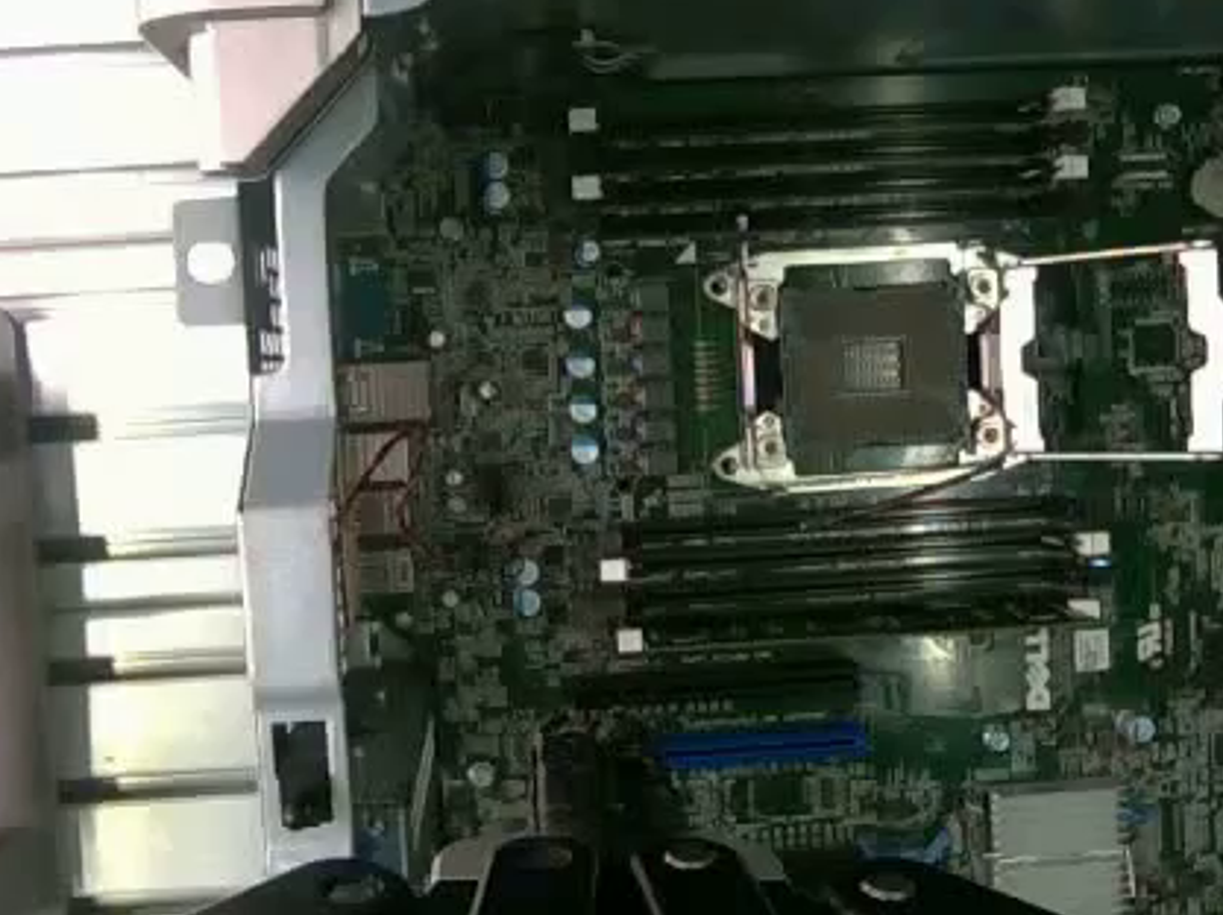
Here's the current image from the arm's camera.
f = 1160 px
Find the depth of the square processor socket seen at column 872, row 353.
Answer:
The range from the camera to the square processor socket seen at column 872, row 353 is 36.0 centimeters.
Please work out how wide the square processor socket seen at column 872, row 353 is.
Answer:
The real-world width of the square processor socket seen at column 872, row 353 is close to 5.8 centimeters.
